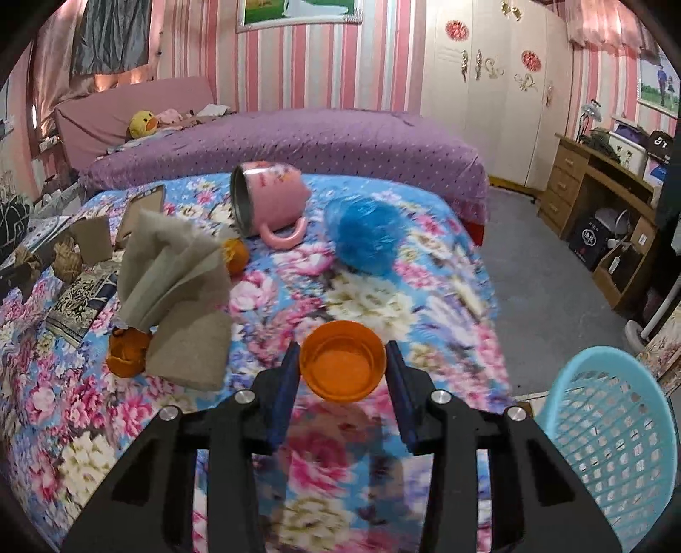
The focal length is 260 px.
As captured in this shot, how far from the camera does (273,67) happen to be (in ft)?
6.611

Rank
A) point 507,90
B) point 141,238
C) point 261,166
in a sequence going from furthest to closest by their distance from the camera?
point 507,90 → point 261,166 → point 141,238

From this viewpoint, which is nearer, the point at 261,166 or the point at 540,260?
the point at 261,166

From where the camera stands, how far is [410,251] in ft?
0.776

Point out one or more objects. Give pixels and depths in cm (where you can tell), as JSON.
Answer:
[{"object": "blue plastic bag", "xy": [365, 234], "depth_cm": 18.6}, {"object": "small orange plastic cup", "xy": [342, 362], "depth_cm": 11.3}, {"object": "pink mug", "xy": [267, 199], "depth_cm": 22.9}, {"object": "wooden desk", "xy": [596, 191]}, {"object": "light blue mesh basket", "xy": [608, 430]}, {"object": "crumpled grey napkin", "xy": [174, 272], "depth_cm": 13.3}]

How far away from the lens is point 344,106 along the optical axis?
2299 millimetres

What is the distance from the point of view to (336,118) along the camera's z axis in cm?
123.3

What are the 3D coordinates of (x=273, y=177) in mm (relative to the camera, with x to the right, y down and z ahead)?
(-64, -97, 230)

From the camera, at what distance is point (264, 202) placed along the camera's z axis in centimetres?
22.7

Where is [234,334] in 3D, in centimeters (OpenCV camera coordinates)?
(-7.4, 3.8, 16.9)

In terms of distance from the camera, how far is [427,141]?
2.688ft

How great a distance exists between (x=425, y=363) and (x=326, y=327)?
2.92 inches

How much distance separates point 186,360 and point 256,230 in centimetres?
14.8

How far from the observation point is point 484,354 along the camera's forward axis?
15.4cm

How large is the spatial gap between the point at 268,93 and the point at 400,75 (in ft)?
4.564

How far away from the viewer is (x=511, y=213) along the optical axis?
5.312 ft

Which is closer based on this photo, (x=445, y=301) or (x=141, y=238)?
(x=141, y=238)

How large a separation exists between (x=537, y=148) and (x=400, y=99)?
1.466 metres
